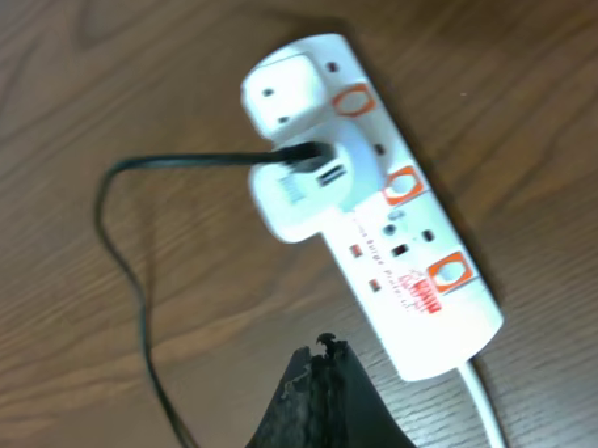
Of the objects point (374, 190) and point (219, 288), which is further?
point (219, 288)

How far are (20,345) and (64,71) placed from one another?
245 mm

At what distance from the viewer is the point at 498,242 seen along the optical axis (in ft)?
0.810

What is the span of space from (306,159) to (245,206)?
0.099 meters

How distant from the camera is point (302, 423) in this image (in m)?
0.062

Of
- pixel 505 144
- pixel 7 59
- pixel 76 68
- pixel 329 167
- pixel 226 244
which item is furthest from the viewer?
pixel 7 59

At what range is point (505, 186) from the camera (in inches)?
9.60

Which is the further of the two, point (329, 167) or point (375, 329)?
point (375, 329)

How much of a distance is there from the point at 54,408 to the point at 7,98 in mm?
274

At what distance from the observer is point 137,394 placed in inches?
13.59

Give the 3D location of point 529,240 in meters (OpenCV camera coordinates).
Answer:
(0.133, 0.009, 0.241)

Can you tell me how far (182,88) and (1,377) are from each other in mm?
321

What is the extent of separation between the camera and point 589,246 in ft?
0.759

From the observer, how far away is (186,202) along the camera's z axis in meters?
0.316

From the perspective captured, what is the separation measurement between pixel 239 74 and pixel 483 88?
0.159m

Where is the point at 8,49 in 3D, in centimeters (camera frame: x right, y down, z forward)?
(-24.7, -14.9, 36.6)

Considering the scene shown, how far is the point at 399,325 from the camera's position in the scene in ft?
0.798

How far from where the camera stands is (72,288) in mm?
360

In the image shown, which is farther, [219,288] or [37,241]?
[37,241]

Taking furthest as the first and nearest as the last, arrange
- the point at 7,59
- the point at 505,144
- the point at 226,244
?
the point at 7,59
the point at 226,244
the point at 505,144

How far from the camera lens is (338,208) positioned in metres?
0.218

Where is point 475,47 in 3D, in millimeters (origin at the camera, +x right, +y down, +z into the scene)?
(103, -103, 244)

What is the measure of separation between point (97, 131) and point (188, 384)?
0.210 m
